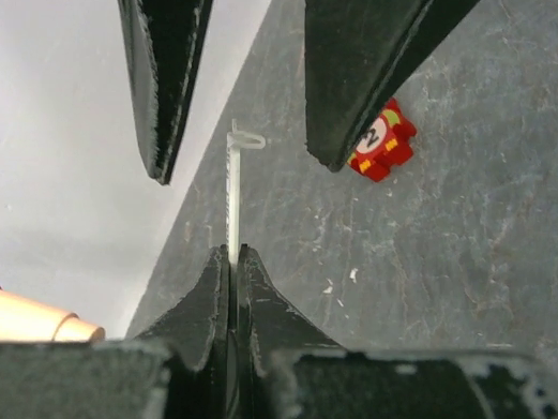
Question: What's the distance from my viewpoint to the surface at (270,229), in centimetres? Format: JSON
Answer: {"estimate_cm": 45}

Question: Please report the distance between the lens and the surface at (293,18). (Unit: centimetres) Format: JSON
Answer: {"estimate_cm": 61}

Question: Which one is farther, camera-wise: the surface at (424,262) or the surface at (115,107)? Format: JSON
Answer: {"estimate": "surface at (115,107)"}

Question: Find the distance between the surface at (216,344) and the camera. (Unit: centimetres) Format: JSON
Answer: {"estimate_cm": 8}

Question: What distance separates the surface at (270,229) from the surface at (424,262), in centimetres? Format: JSON
Answer: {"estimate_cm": 18}

